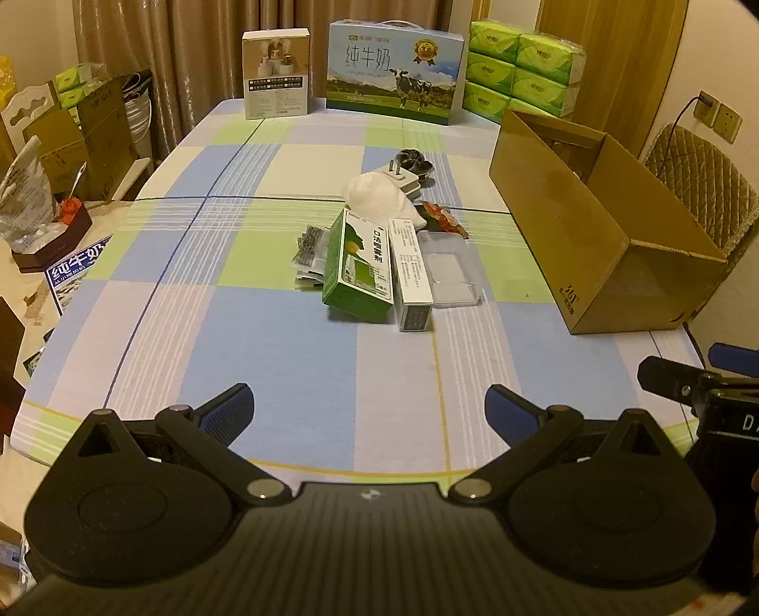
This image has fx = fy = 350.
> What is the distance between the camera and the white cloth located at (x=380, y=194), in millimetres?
393 mm.
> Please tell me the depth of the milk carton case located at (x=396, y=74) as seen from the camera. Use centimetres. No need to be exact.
The depth is 61 cm.
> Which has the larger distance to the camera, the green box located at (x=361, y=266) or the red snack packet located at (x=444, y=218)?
The red snack packet is more distant.
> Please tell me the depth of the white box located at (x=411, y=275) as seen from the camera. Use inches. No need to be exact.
That's 12 in.
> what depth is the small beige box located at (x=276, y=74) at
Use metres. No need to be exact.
It's 0.57 m away.
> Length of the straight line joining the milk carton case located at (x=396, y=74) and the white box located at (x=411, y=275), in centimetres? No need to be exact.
It comes to 52 cm.
